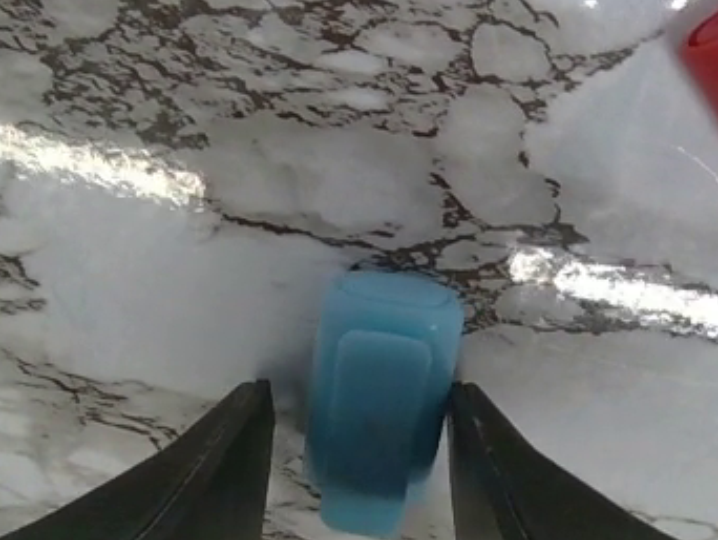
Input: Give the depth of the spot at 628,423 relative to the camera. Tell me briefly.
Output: Roughly 6.1 in.
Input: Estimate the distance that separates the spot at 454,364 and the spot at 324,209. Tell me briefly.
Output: ~1.3 in
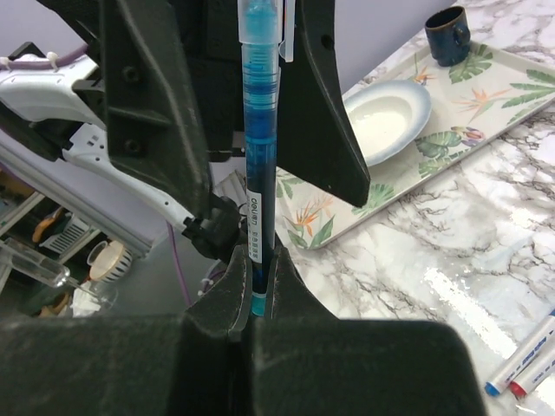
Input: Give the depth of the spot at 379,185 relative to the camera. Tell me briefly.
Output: Roughly 21.1 in.
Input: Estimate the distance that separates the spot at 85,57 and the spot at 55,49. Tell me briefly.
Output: ~14.3 in
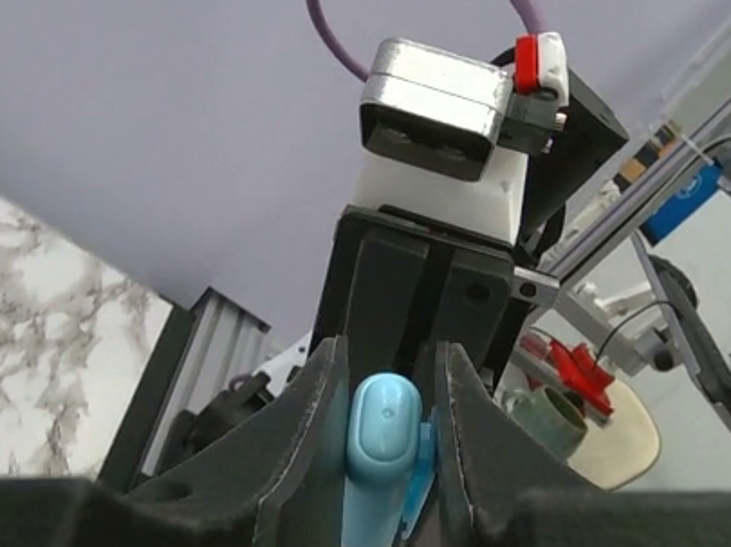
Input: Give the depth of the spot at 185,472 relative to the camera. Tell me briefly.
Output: Roughly 3.1 in.
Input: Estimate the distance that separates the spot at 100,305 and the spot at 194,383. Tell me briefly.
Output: ~4.9 in
